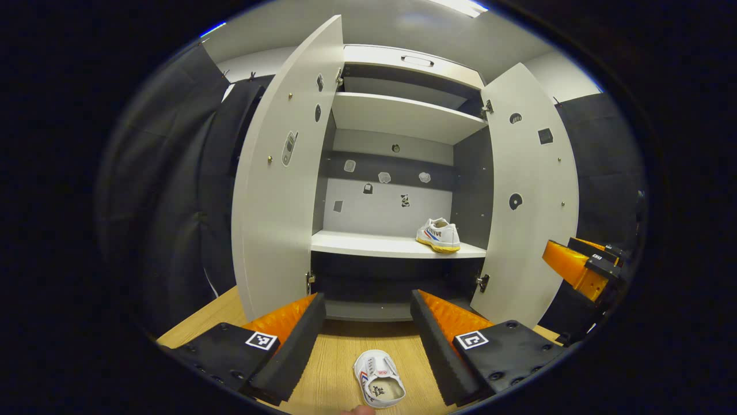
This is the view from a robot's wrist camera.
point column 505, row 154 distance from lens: 36.6 cm
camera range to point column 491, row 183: 44.4 cm
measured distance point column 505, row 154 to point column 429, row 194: 36.5 cm
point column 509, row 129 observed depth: 33.0 cm
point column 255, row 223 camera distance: 15.4 cm
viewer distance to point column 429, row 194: 69.8 cm
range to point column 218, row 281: 72.6 cm
